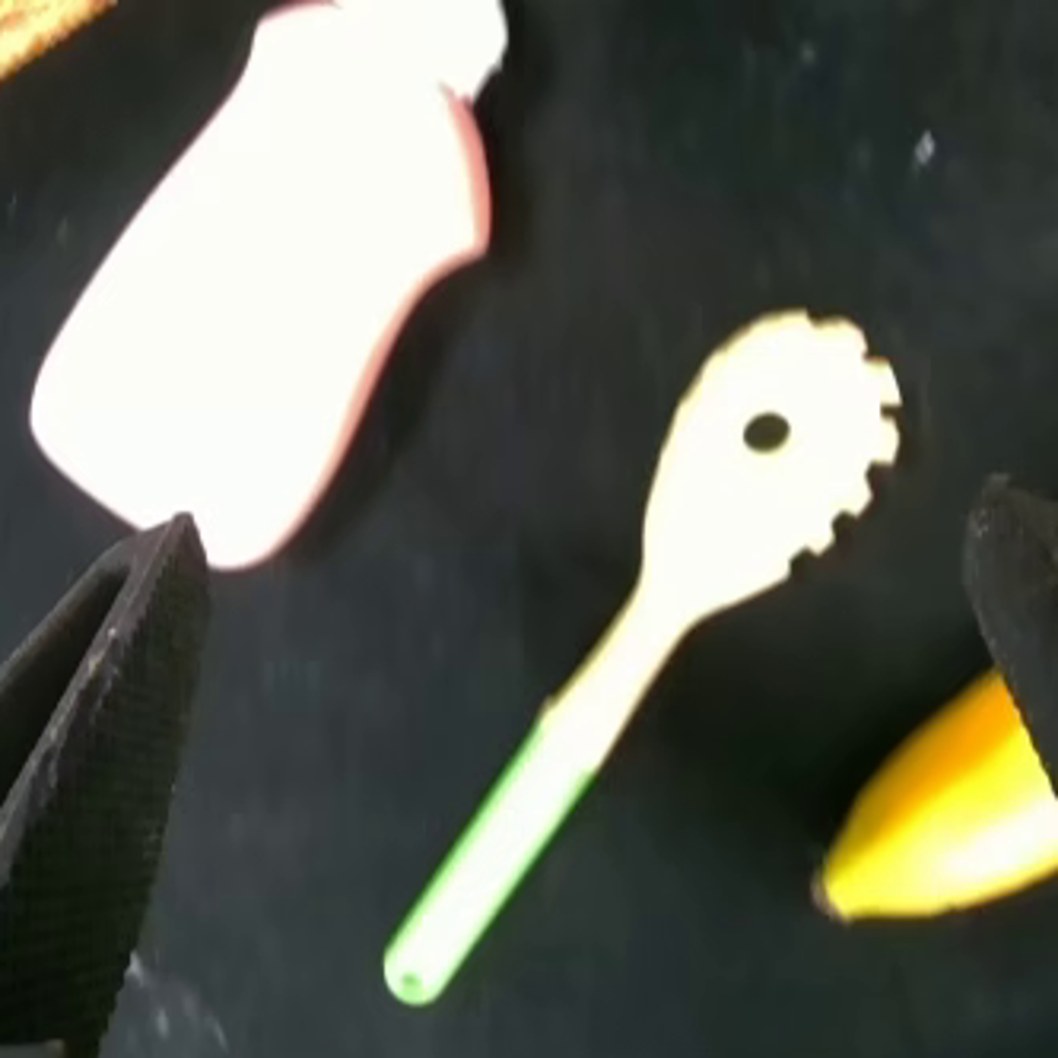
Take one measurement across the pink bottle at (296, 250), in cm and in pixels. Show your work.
Real size ≈ 4.6 cm
Opposite edges: (172, 169), (401, 319)
Size in the image = √((401 − 172)² + (319 − 169)²) = 274 px
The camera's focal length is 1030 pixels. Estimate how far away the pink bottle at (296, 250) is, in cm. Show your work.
Depth = focal length × real size ÷ size in the image = 1030 × 4.6 ÷ 274 = 17.3 cm
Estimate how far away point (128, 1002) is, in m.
0.252
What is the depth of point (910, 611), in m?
0.207
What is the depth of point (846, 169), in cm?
18.8
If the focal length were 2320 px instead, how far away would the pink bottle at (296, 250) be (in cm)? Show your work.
Depth = focal length × real size ÷ size in the image = 2320 × 4.6 ÷ 274 = 38.9 cm
